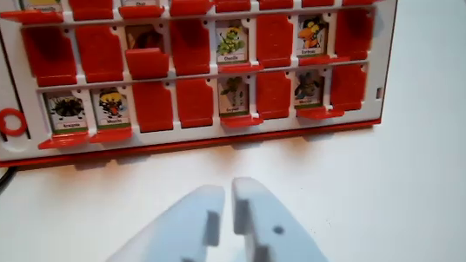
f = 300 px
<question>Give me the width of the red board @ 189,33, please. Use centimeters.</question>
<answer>2.6</answer>
